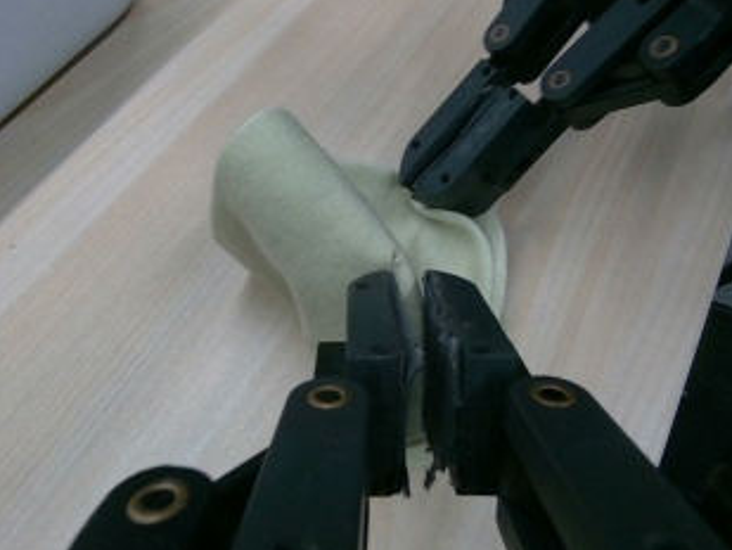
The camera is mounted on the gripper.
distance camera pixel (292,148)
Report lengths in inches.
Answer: I'd estimate 4.1 inches.
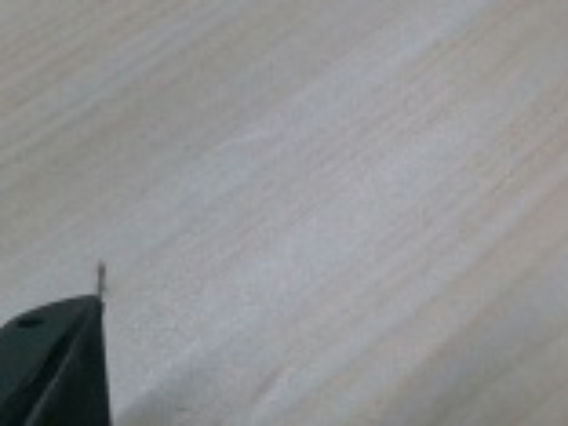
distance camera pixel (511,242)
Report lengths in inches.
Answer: I'd estimate 5.1 inches.
